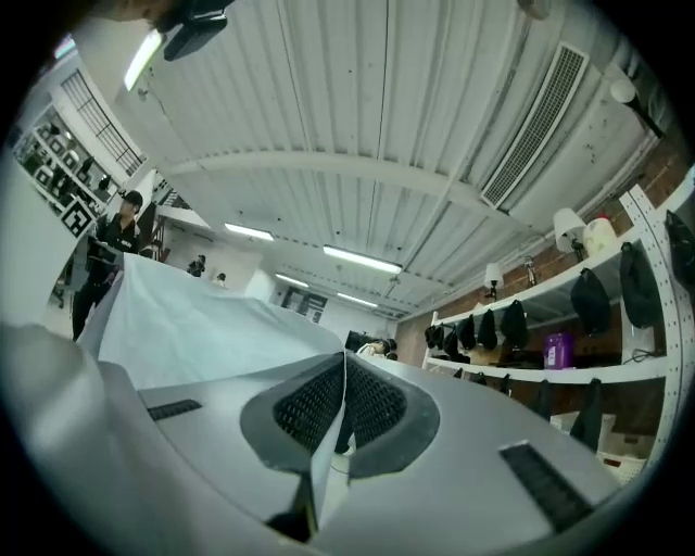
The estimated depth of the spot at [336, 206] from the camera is 2.15 m.
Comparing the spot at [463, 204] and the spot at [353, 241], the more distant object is the spot at [353, 241].
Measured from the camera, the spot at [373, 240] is 2.55 m away.
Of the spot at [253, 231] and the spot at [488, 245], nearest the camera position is the spot at [488, 245].
